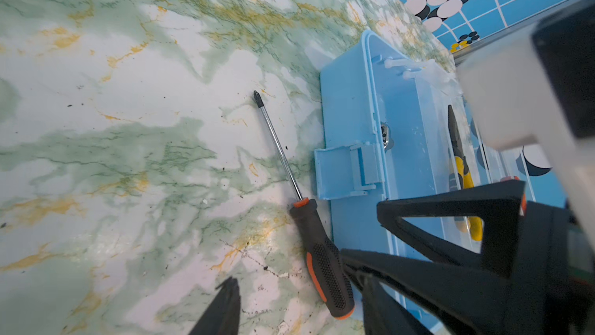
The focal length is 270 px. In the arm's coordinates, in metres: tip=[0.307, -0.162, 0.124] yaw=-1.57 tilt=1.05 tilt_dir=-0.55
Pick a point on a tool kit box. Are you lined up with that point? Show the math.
Tool kit box: pixel (398, 166)
Where the gripper would land if lowered vertically: (181, 274)
Offset right in the image ≈ 0.273 m
Offset up in the image ≈ 0.113 m
Image right, in the arm's axes = (cos(yaw), sin(yaw)) = (cos(-1.57), sin(-1.57)) = (0.001, -1.000)
Image up, in the arm's axes = (-sin(yaw), cos(yaw)) = (1.000, 0.001)
Move = offset right · image right + offset up · image up = 0.273 · (0.001, -1.000) + 0.113 · (1.000, 0.001) = (0.113, -0.273) m
Target = tip + move = (0.307, -0.162) + (0.113, -0.273) = (0.420, -0.435) m
Length of the move = √(0.113² + (-0.273)²) = 0.295 m
Lined up (within 0.02 m)? 0.295 ≥ 0.02, so no
